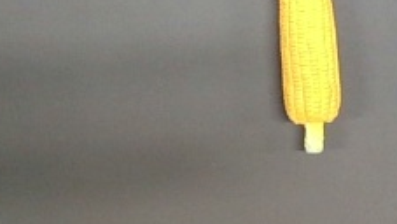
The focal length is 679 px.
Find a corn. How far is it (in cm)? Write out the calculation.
Pixel: (306, 35)
Edge pixels: (279, 36), (336, 31)
Span in pixels = √((336 - 279)² + (36 - 31)²) = 57 px
Actual span ≈ 4.9 cm
Depth = focal length · actual span / span in pixels = 679 · 4.9 / 57 = 58.4 cm
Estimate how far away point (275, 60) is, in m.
0.622
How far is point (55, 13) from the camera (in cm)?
62.3
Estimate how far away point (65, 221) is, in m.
0.658
